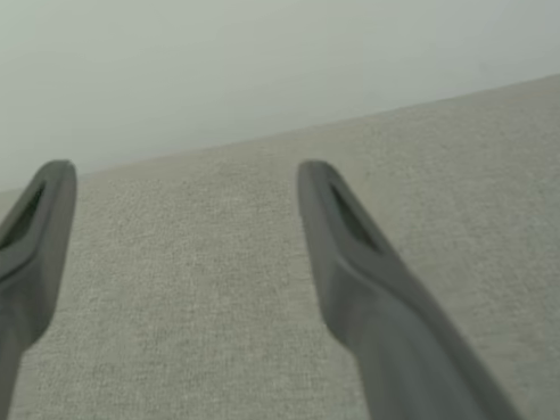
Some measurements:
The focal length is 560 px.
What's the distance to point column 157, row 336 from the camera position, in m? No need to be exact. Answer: Roughly 0.30 metres.
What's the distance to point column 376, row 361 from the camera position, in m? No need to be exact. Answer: Roughly 0.08 metres.
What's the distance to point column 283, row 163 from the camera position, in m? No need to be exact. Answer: Roughly 0.44 metres.
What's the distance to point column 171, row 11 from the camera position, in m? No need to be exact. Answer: Roughly 0.60 metres.
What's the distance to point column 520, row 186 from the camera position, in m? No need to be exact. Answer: Roughly 0.36 metres.
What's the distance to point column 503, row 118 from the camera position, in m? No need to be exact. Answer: Roughly 0.43 metres.
